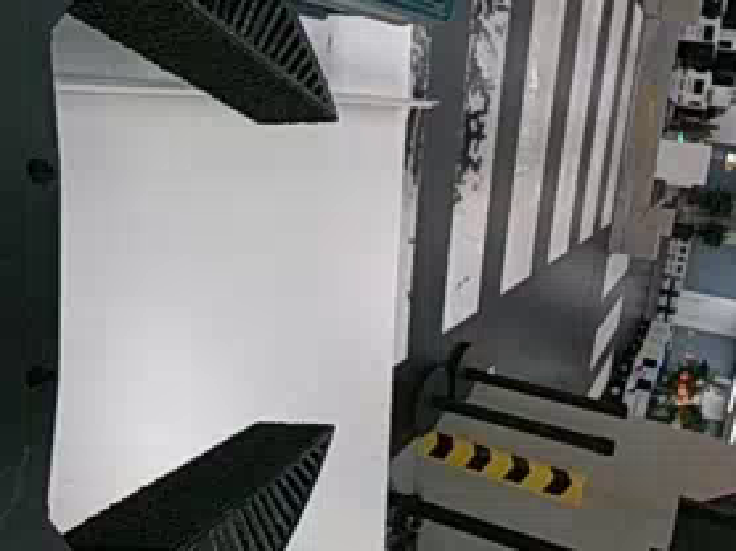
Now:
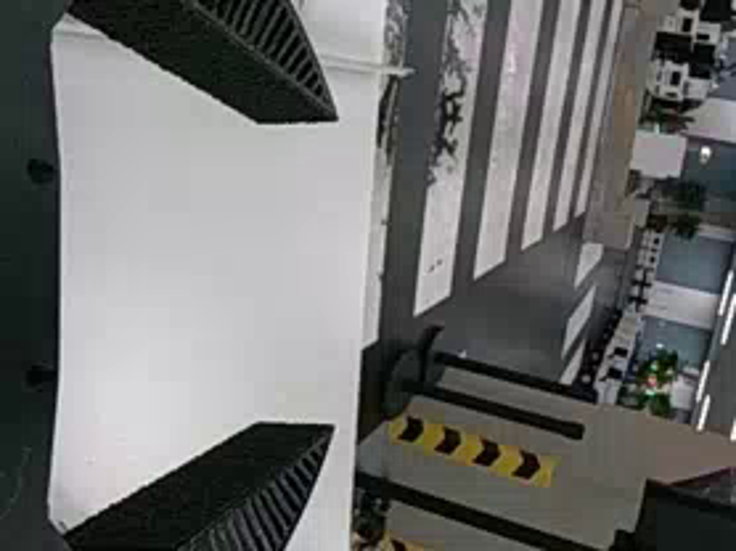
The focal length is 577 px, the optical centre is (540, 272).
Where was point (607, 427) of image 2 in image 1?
[638, 442]
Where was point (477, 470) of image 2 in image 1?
[508, 486]
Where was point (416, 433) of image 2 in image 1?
[447, 449]
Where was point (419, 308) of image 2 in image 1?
[448, 325]
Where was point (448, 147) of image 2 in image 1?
[473, 164]
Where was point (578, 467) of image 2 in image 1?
[609, 483]
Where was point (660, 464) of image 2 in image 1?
[692, 480]
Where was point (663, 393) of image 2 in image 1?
[693, 404]
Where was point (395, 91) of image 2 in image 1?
[420, 117]
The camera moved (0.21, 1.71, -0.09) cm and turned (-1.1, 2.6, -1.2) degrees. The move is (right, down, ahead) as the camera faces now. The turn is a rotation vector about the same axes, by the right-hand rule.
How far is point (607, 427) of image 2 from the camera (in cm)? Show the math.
Same point in image 1: (638, 442)
Lens distortion: small
Without the rotation = (638, 442) rotated by (1.1, -2.6, 1.2) degrees = (607, 431)
Shift in y = 431 - 427 = 4 px, too small to triangulate
Depth by eye ≈ 301.5 cm
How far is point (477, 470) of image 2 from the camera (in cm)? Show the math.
Same point in image 1: (508, 486)
Lens distortion: small
Without the rotation = (508, 486) rotated by (1.1, -2.6, 1.2) degrees = (478, 473)
Shift in y = 473 - 470 = 3 px, too small to triangulate
Depth by eye ≈ 266.0 cm
